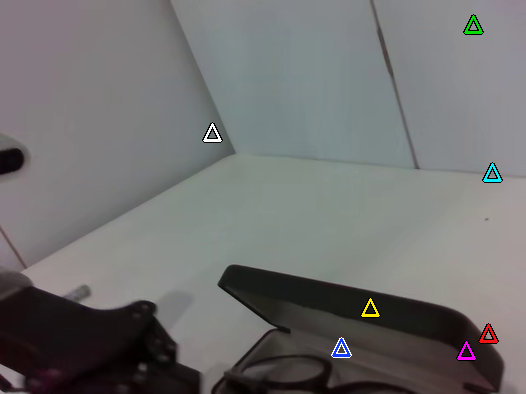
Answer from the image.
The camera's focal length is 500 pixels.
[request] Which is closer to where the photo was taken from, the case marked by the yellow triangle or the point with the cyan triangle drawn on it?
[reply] The case marked by the yellow triangle is closest.
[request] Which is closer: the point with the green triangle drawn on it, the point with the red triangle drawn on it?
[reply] The point with the red triangle drawn on it is nearer the lens.
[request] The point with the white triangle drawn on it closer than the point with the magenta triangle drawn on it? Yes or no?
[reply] No.
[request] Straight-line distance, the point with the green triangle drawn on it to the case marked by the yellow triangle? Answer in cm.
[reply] 28.3 cm or so.
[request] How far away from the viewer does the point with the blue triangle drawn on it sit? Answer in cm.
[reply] 31.5 cm, roughly.
